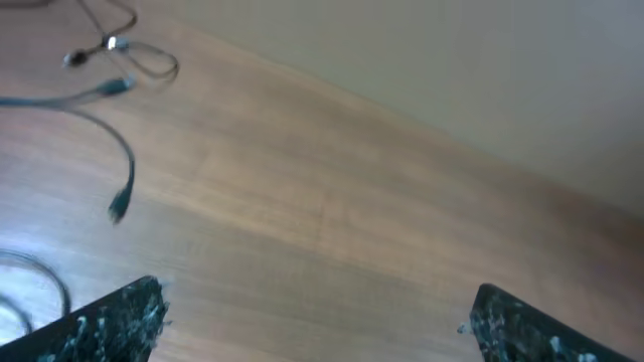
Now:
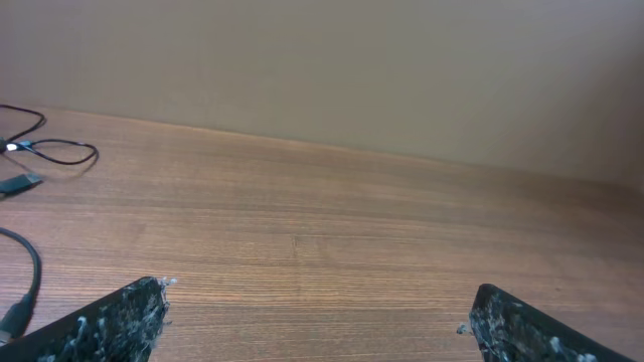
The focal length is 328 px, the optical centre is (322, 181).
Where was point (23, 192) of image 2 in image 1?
[119, 95]
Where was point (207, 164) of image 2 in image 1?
[267, 101]
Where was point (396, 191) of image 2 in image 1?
[426, 172]
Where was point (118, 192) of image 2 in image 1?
[192, 112]
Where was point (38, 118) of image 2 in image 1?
[131, 15]
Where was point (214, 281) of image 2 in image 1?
[256, 212]
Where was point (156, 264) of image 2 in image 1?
[215, 186]
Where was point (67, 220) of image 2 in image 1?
[152, 129]
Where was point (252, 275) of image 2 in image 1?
[285, 215]
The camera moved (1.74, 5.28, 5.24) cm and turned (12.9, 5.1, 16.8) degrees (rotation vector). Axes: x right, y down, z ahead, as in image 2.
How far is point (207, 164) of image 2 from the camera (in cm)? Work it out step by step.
Match in image 1: (267, 101)
Lens distortion: small
Corrected for the turn = (267, 101) rotated by (-12.9, -5.1, -16.8) degrees = (228, 198)
Disparity in y = 198 - 164 = 34 px
Pixels from centre = 198 - 181 = 17 px
Depth = (focal length · move down - pixels from centre · move ahead) / disparity = (328 · 5.28 - 17 · 5.24) / 34 = (1731.84 - 89.08) / 34 = 1642.76 / 34 = 48.3 cm
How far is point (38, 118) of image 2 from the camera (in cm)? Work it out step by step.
Match in image 1: (131, 15)
Lens distortion: small
Corrected for the turn = (131, 15) rotated by (-12.9, -5.1, -16.8) degrees = (74, 155)
Disparity in y = 155 - 118 = 37 px
Pixels from centre = 155 - 181 = -26 px
Depth = (focal length · move down - pixels from centre · move ahead) / disparity = (328 · 5.28 - (-26) · 5.24) / 37 = (1731.84 - (-136.24)) / 37 = 1868.08 / 37 = 50.5 cm
